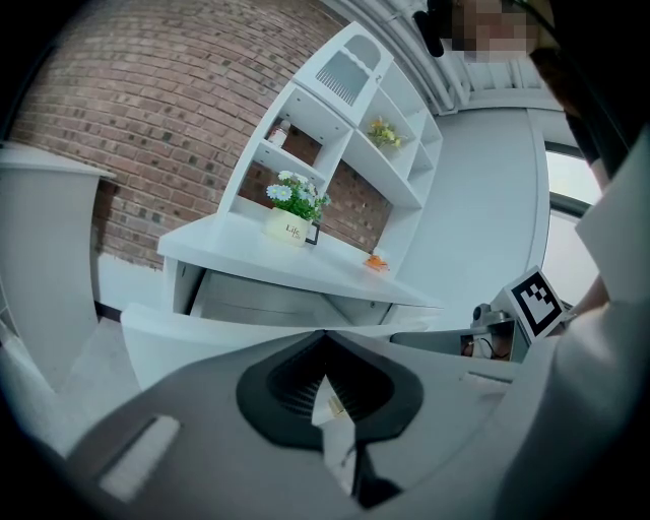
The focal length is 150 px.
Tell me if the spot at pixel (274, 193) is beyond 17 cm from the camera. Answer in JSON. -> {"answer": true}
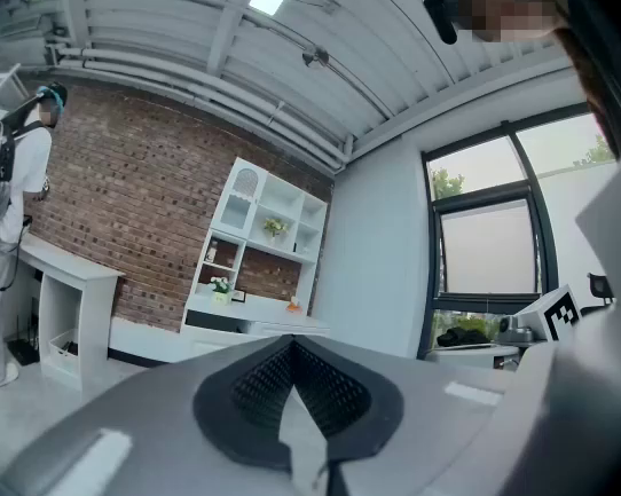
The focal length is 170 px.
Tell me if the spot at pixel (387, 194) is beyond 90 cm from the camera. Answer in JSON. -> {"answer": true}
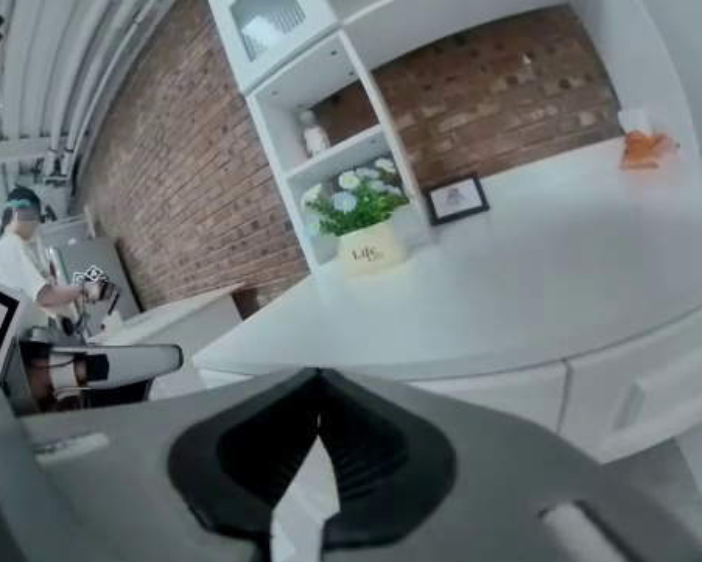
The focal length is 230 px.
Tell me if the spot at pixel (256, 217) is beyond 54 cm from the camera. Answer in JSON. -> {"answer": true}
